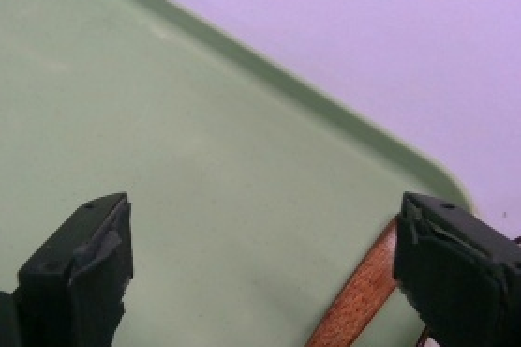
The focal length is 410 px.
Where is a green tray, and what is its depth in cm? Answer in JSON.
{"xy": [38, 92], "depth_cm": 19.9}
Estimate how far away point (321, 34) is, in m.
0.213
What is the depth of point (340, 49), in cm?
20.9
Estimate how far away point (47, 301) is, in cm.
6.6
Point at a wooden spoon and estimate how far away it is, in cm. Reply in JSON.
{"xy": [370, 286], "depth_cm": 15.1}
